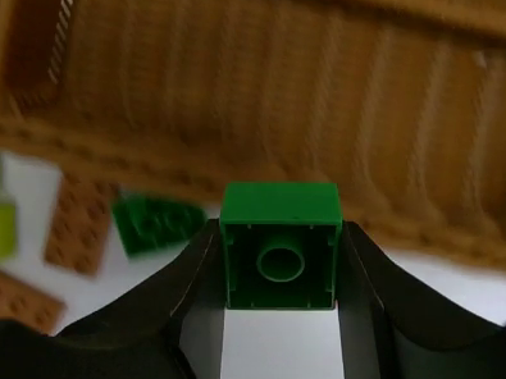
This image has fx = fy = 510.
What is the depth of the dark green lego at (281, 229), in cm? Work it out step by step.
Real span ≈ 3.5 cm
Endpoints: (281, 183), (281, 307)
Span in the image = 307 - 183 = 124 px
Depth = focal length · real span / span in the image = 510 · 3.5 / 124 = 14.4 cm
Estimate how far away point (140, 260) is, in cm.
28.1
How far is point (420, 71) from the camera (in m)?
0.257
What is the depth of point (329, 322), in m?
0.284
